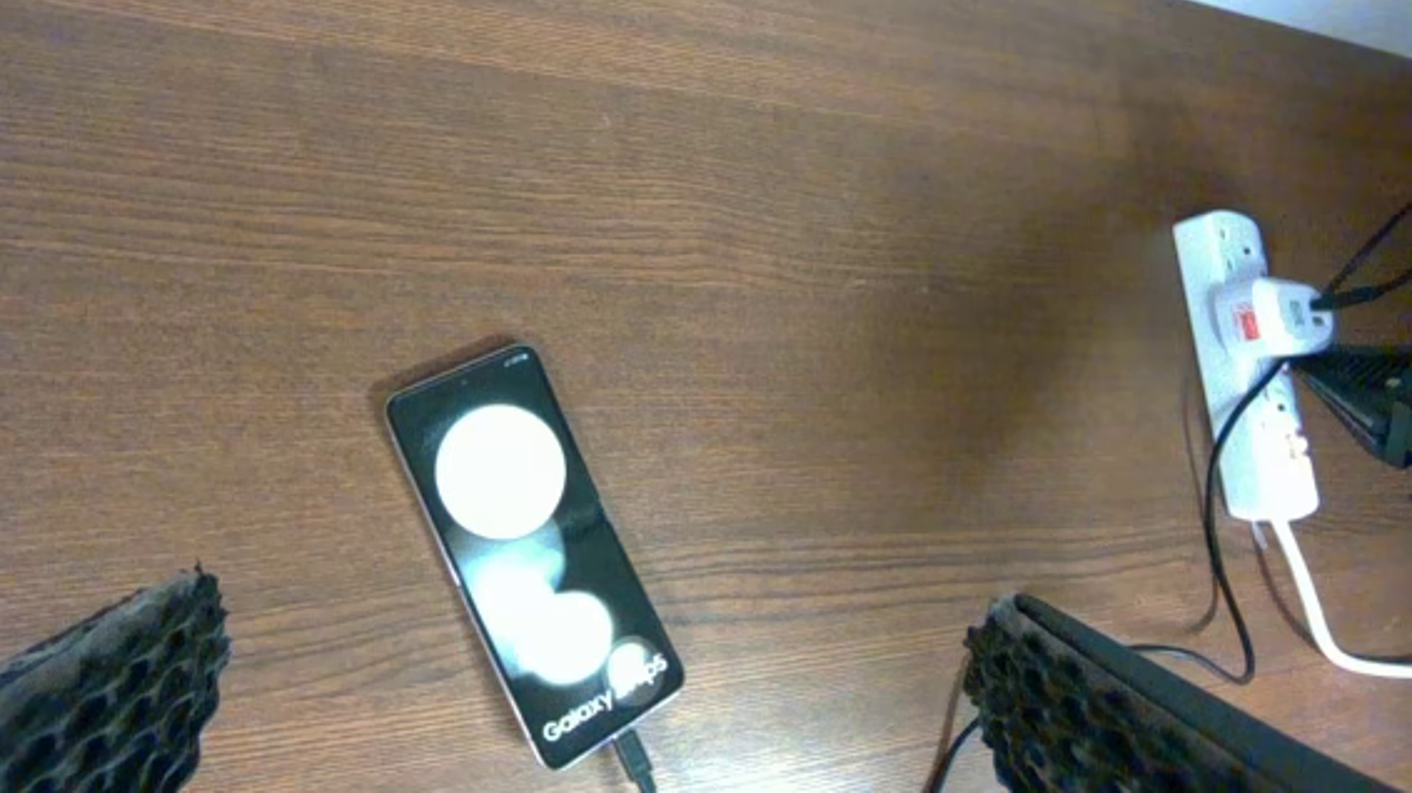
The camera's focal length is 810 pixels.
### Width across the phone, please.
Roughly 6.8 centimeters

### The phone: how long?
Roughly 16.4 centimeters

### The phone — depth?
Roughly 34.1 centimeters

